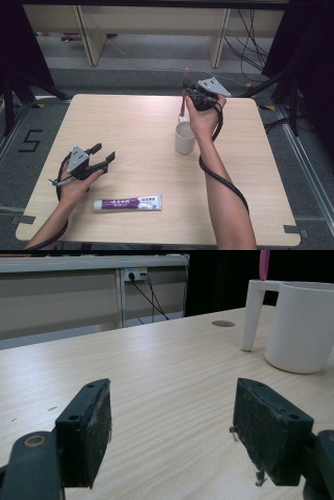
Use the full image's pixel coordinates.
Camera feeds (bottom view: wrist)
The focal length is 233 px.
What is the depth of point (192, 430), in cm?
19.7
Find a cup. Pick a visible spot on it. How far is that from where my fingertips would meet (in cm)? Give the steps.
Where the fingertips would meet: pixel (175, 393), depth ≈ 11.4 cm
Cup: pixel (309, 325), depth ≈ 25.1 cm
Forward = object depth - fingertip depth = 25.1 - 11.4 = 13.7 cm
Right of the fingertips ≈ 15.9 cm
Down from the fingertips ≈ -6.5 cm
Straight-line distance = sqrt(forward^2 + right^2 + down^2) = sqrt(13.7^2 + 15.9^2 + (-6.5)^2) = 22.0 cm
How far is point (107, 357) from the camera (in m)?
0.326
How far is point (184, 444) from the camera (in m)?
0.183
